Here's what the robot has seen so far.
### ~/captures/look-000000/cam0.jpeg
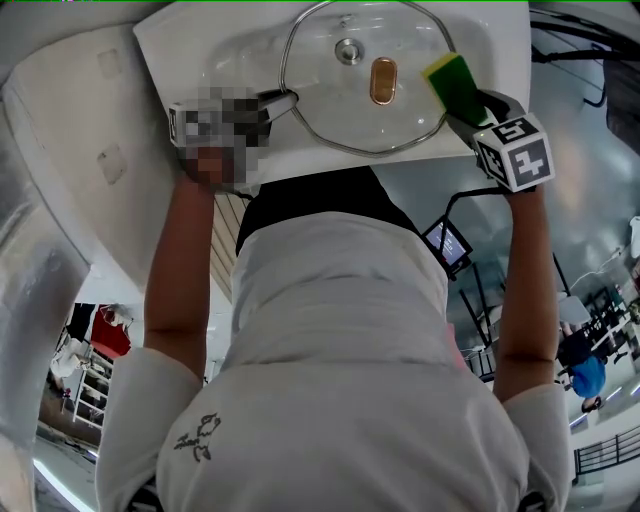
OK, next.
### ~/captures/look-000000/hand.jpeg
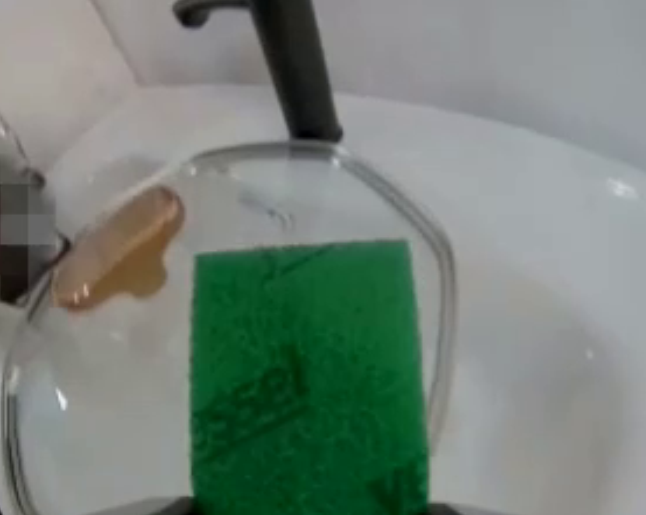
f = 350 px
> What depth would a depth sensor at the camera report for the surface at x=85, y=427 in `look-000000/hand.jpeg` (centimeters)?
18.2 cm
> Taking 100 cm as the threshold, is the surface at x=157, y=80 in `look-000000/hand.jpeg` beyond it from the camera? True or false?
false
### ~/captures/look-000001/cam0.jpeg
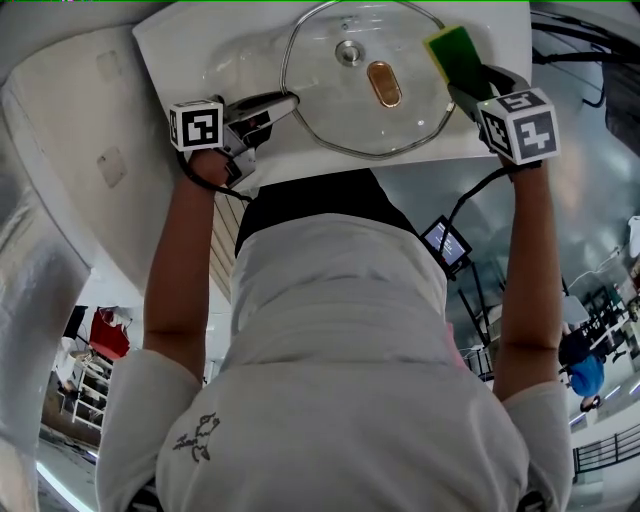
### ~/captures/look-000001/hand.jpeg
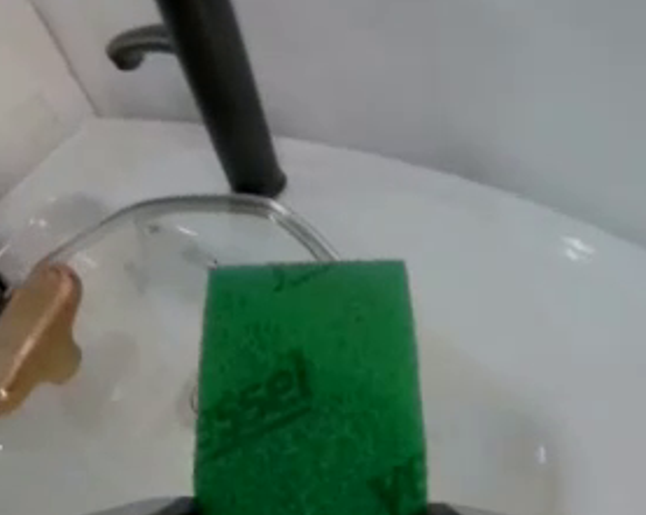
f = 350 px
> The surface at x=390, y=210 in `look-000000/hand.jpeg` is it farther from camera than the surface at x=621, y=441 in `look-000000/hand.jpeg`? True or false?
true
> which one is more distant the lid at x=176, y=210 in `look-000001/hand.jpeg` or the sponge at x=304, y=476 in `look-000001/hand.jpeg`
the lid
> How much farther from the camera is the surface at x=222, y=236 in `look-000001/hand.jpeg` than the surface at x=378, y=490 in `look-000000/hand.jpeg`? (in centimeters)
16.2 cm
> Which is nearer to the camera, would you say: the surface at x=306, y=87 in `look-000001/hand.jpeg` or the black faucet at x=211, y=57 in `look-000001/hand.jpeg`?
the black faucet at x=211, y=57 in `look-000001/hand.jpeg`
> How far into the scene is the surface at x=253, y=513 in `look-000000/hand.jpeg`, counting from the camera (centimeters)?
8.6 cm
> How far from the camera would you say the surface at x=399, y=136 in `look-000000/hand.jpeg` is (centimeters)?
26.8 cm
